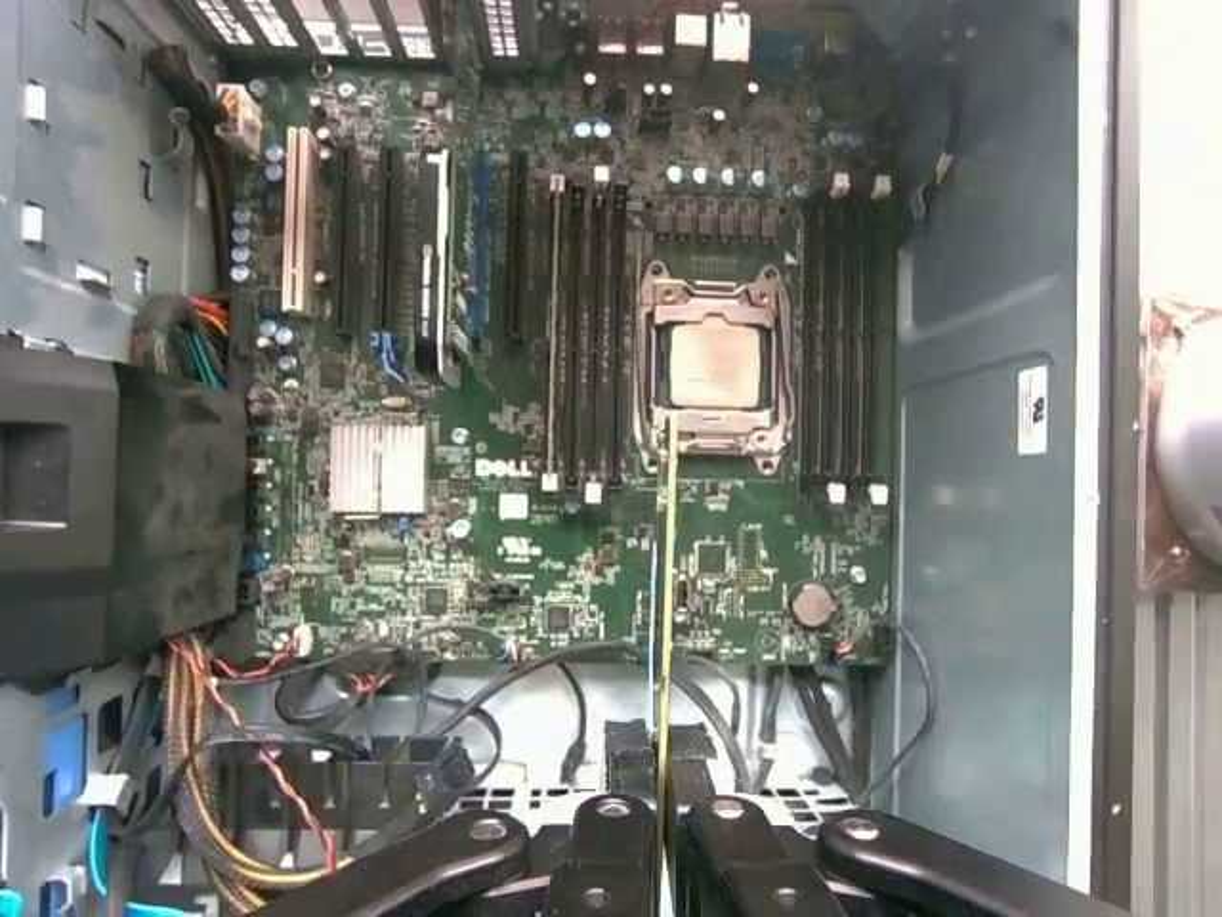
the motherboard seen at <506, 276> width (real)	12 in
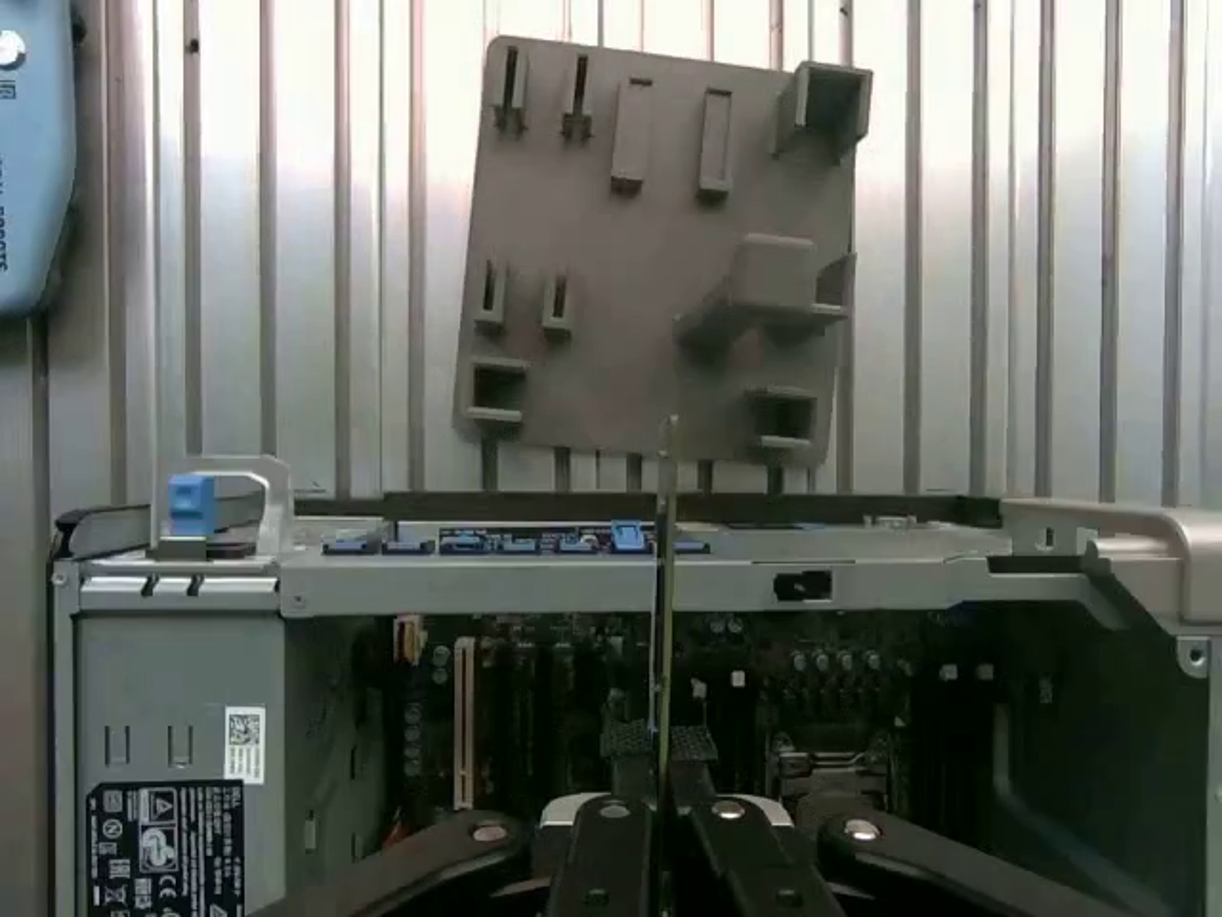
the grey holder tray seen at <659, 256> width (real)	8 in
